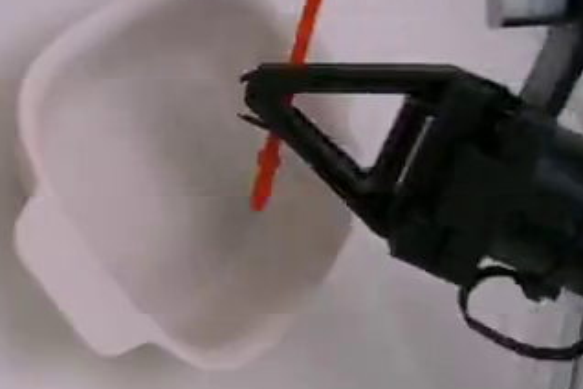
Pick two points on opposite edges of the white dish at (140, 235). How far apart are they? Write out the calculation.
Physical size: about 15.3 cm
Opposite edges: (108, 6), (227, 365)
Size in pixels = sqrt((227 - 108)^2 + (365 - 6)^2) = 378 px
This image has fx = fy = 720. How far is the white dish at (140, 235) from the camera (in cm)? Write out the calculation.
Distance = focal length * physical size / size in pixels = 720 * 15.3 / 378 = 29.1 cm
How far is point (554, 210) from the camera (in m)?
0.252
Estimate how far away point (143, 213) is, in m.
0.318
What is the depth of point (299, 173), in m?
0.388
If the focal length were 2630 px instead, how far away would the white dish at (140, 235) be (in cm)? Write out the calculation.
Distance = focal length * physical size / size in pixels = 2630 * 15.3 / 378 = 106.5 cm
